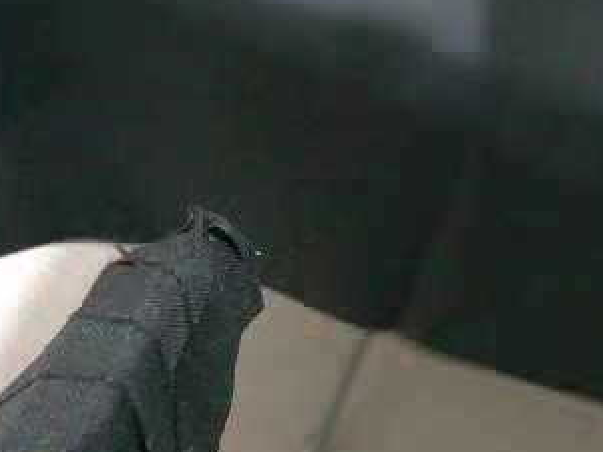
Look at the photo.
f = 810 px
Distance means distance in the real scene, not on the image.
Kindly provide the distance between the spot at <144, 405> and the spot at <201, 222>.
3.0 cm.

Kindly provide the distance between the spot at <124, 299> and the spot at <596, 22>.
17.6 cm.

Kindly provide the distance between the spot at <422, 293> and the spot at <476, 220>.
3.0 cm.

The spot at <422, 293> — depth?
22.3 cm.

